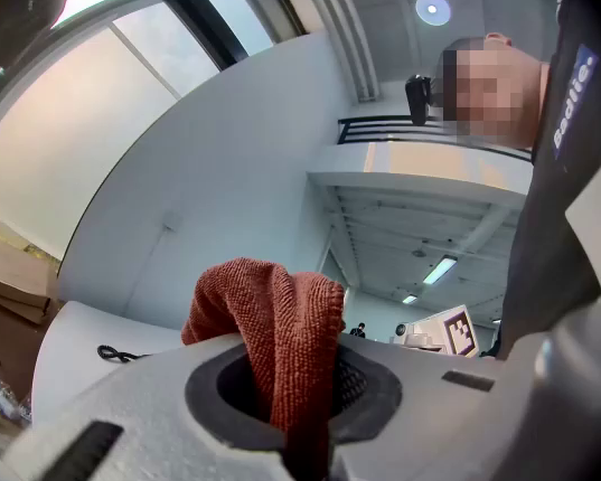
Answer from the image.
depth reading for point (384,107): 7 feet
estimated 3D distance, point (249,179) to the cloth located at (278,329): 4 feet
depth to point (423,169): 4 feet
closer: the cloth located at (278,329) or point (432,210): the cloth located at (278,329)
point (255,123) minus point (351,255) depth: -9 feet
